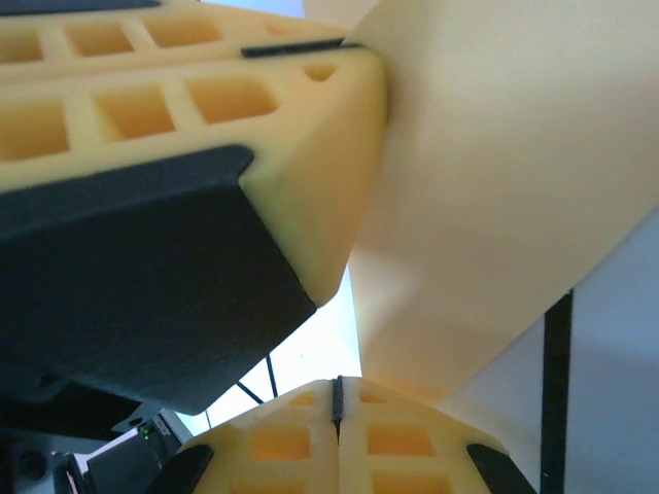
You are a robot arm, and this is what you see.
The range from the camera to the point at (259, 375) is 16.2 cm.
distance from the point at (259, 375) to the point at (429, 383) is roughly 9.2 cm
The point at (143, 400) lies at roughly 6.1 cm from the camera.
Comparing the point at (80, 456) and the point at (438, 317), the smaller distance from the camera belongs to the point at (438, 317).
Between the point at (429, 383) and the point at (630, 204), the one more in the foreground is the point at (630, 204).
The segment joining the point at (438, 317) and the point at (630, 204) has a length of 3.9 cm.
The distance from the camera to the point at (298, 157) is 4.5 cm.
